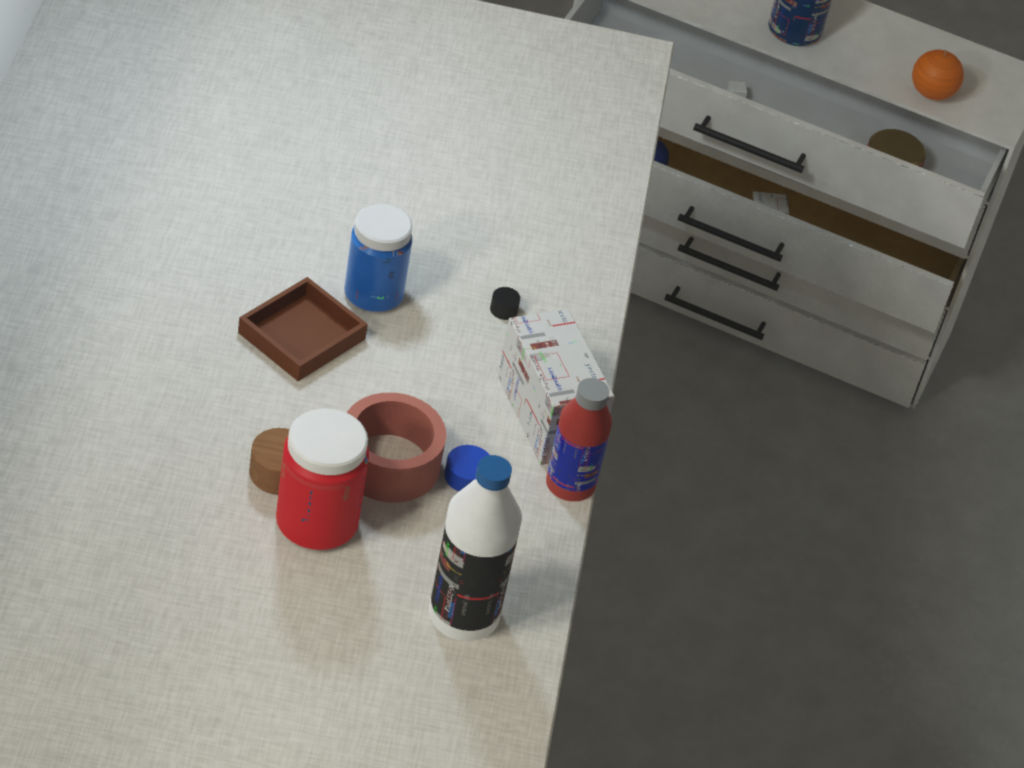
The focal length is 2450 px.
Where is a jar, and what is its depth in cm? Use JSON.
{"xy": [322, 479], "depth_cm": 220.3}
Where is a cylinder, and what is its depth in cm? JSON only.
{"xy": [463, 465], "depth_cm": 235.0}
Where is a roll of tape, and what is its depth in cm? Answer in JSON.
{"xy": [408, 426], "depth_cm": 237.8}
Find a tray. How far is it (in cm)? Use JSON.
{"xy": [302, 328], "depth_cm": 247.1}
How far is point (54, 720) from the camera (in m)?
2.103
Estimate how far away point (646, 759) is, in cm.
330.4
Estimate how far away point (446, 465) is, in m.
2.353
